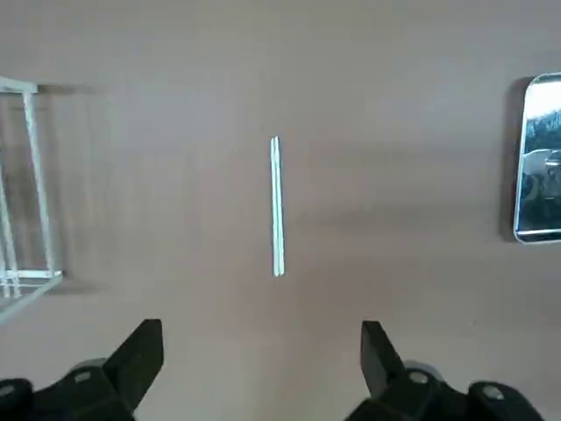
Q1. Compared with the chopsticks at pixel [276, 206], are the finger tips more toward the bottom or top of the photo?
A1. The finger tips are nearer the bottom of the photo than the chopsticks at pixel [276, 206].

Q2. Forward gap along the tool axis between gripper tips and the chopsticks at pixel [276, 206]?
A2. I'd say 40.3 centimeters.

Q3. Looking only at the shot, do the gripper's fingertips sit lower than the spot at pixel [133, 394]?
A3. No.

